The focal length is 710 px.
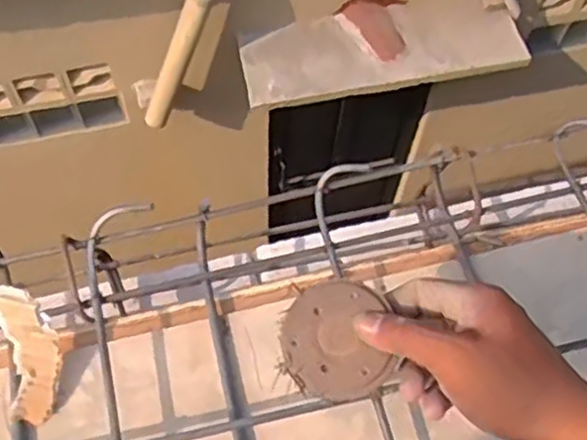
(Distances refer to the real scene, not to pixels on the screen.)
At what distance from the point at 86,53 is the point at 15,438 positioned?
82.56 inches

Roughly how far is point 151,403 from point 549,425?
318mm

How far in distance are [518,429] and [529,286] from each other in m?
0.270

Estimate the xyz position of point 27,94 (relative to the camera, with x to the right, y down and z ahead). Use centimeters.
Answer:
(-95.2, -44.8, 252.8)

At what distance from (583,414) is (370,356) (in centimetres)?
11.5

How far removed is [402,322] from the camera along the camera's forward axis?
394 millimetres

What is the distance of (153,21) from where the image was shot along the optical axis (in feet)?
7.566

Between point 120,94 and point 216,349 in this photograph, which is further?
point 120,94

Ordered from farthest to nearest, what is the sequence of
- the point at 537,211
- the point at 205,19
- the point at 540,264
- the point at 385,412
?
the point at 205,19, the point at 537,211, the point at 540,264, the point at 385,412

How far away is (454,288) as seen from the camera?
0.406 meters

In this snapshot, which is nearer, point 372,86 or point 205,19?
point 205,19

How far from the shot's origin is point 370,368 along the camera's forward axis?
408 millimetres

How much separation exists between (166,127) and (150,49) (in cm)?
38.2

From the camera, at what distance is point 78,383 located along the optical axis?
0.565 meters

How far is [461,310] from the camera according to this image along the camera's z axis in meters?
0.394

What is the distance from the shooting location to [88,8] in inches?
83.03

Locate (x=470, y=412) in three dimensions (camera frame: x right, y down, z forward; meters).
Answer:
(0.091, 0.099, 0.370)

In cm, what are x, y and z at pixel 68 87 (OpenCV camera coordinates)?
(-80.4, -47.4, 253.6)

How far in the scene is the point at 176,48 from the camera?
2363 millimetres

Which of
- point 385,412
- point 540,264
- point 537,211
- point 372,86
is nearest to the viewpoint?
point 385,412

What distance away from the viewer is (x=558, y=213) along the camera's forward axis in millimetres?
704

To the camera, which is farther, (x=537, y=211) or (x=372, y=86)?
(x=372, y=86)

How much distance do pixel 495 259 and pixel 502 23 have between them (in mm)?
2112
